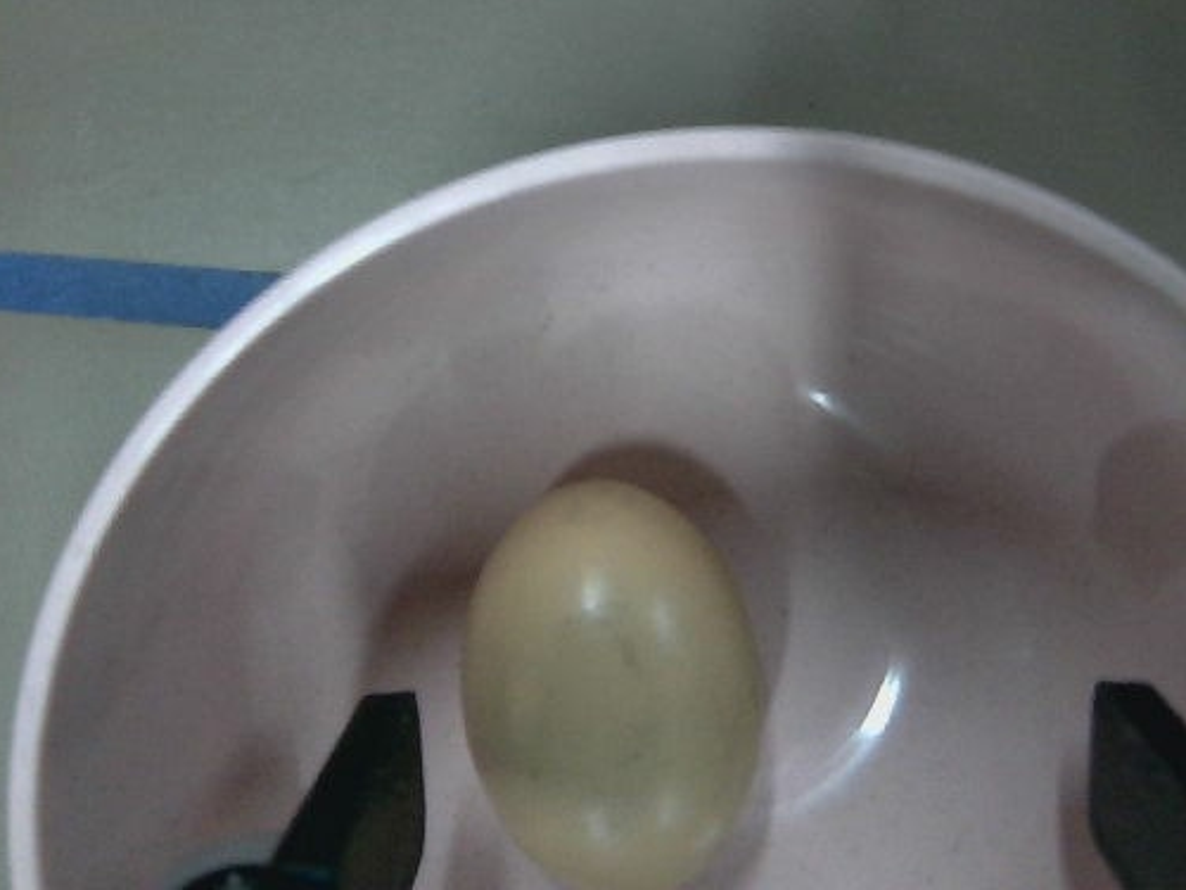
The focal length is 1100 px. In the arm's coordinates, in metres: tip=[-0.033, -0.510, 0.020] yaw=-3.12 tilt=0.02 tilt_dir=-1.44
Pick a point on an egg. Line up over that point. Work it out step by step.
Egg: pixel (613, 675)
Where the gripper would land: (748, 718)
Offset right in the image ≈ -0.019 m
Offset up in the image ≈ 0.012 m
Image right, in the arm's axes = (cos(yaw), sin(yaw)) = (cos(-3.12), sin(-3.12)) = (-1.000, -0.022)
Image up, in the arm's axes = (-sin(yaw), cos(yaw)) = (0.022, -1.000)
Move = offset right × image right + offset up × image up = -0.019 × (-1.000, -0.022) + 0.012 × (0.022, -1.000) = (0.019, -0.012) m
Target = tip + move = (-0.033, -0.510) + (0.019, -0.012) = (-0.014, -0.522) m
Length of the move = √(0.019² + (-0.012)²) = 0.022 m
Lined up to begin with (within 0.02 m)? 0.022 ≥ 0.02, so no
